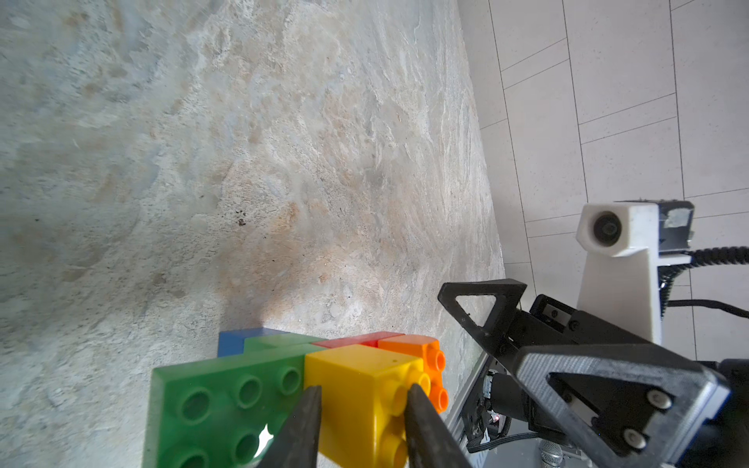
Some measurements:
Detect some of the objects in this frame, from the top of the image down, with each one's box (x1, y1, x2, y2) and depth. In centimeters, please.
orange toy block: [378, 335, 449, 413]; 11.5 cm
green toy block: [142, 344, 324, 468]; 7.7 cm

